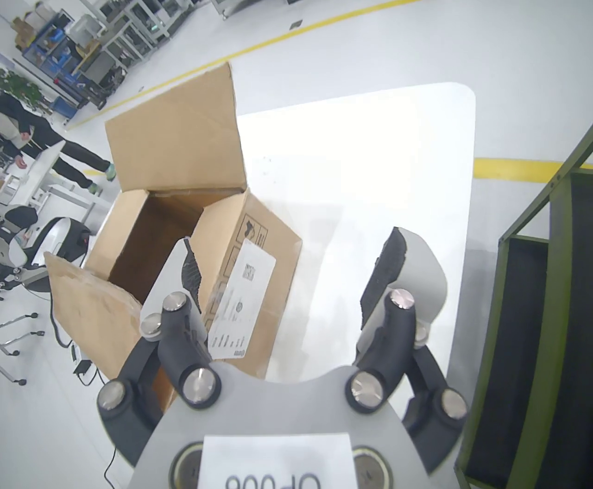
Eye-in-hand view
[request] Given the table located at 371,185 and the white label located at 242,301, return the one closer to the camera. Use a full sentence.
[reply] Comparing the table located at 371,185 with the white label located at 242,301, the nearer to the camera is the white label.
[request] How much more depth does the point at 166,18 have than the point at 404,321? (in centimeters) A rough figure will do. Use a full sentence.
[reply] The depth offset of the point at 166,18 relative to the point at 404,321 is 366 cm.
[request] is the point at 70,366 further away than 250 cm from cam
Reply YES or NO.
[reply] NO
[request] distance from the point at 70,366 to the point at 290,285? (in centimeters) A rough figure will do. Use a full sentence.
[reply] The vector from the point at 70,366 to the point at 290,285 has a length of 213 cm.
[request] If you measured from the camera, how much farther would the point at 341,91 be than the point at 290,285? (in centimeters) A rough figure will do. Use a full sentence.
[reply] Compared with the point at 290,285, the point at 341,91 is farther from the lens by 99 cm.
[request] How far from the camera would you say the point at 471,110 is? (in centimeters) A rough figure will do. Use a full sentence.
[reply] The depth at the point at 471,110 is 32 cm.
